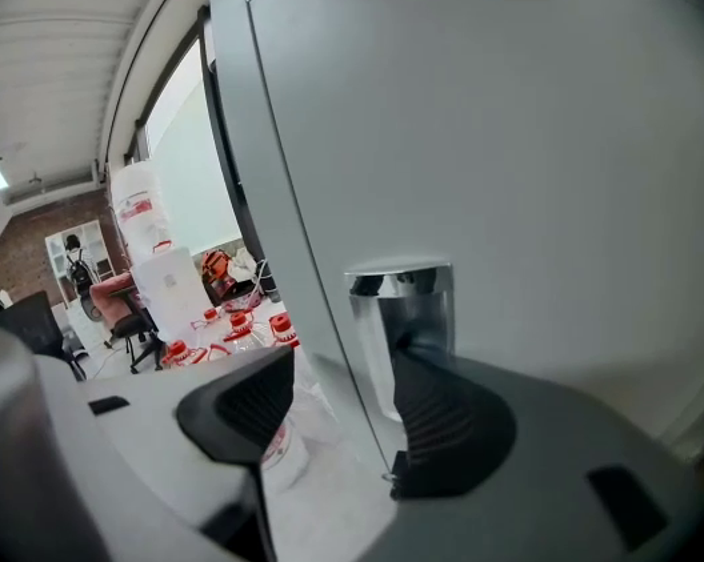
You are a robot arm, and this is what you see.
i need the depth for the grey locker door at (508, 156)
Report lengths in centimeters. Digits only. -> 4.2
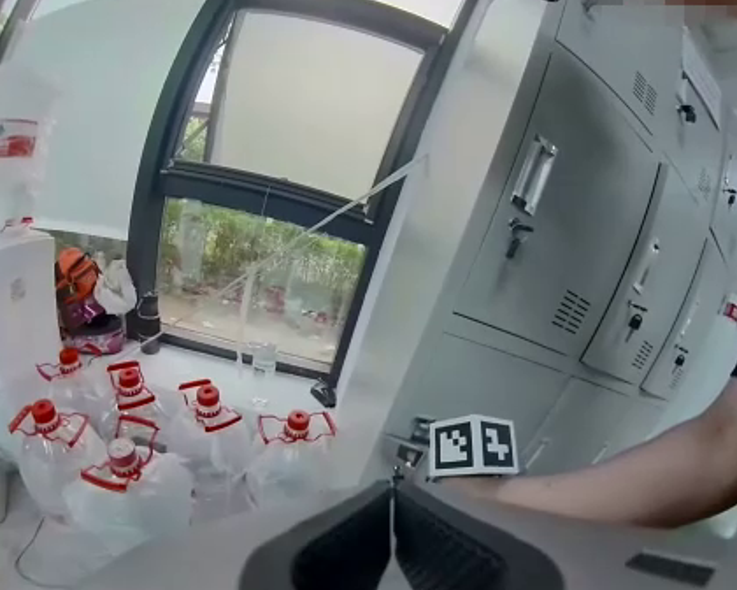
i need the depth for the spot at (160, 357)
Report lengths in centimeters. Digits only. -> 92.6
